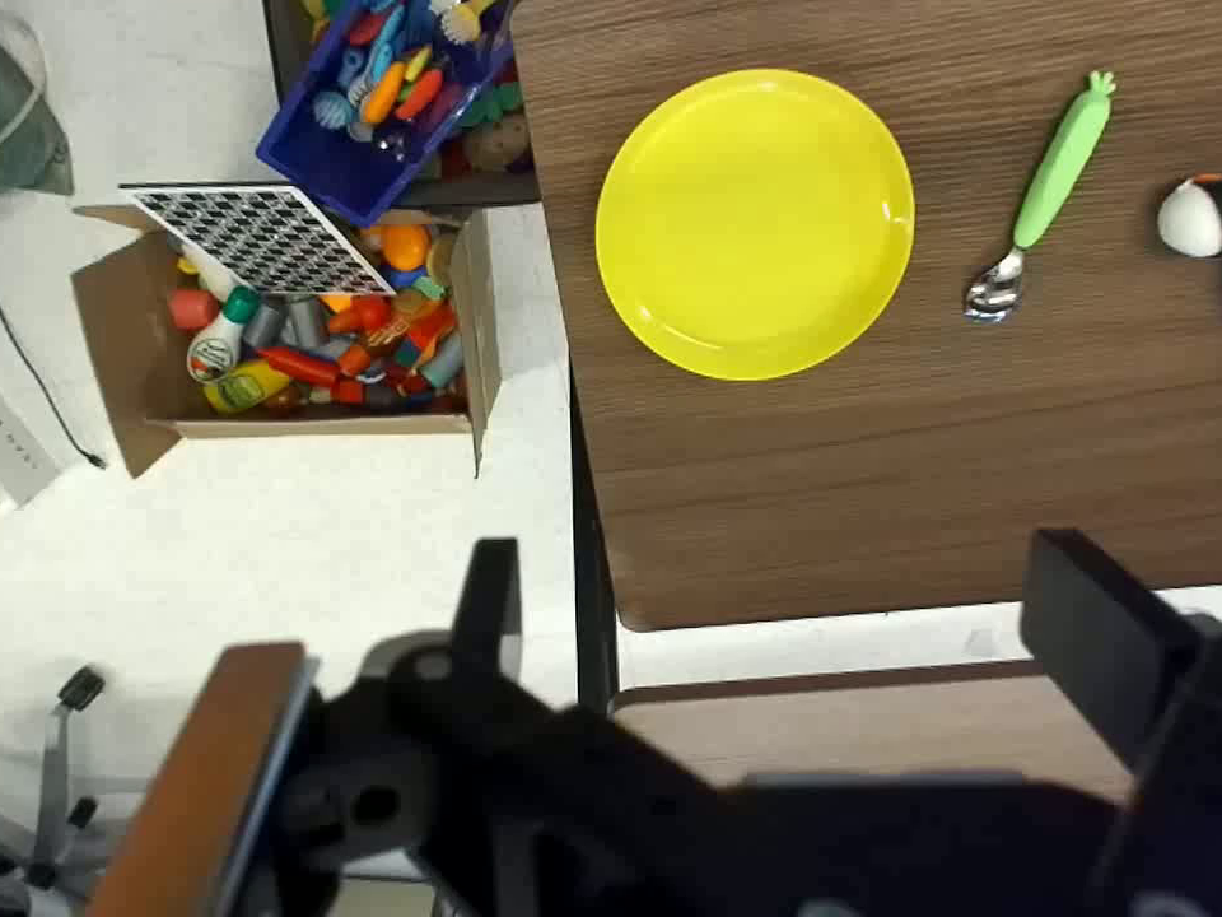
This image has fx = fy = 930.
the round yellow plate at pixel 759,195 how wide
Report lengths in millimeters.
187 millimeters
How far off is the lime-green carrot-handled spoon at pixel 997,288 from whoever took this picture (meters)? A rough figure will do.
0.57 meters
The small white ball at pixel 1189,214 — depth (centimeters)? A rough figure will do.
52 centimeters
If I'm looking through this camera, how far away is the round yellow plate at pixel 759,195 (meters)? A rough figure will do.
0.56 meters
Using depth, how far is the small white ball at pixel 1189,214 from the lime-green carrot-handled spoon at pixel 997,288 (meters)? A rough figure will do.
0.11 meters
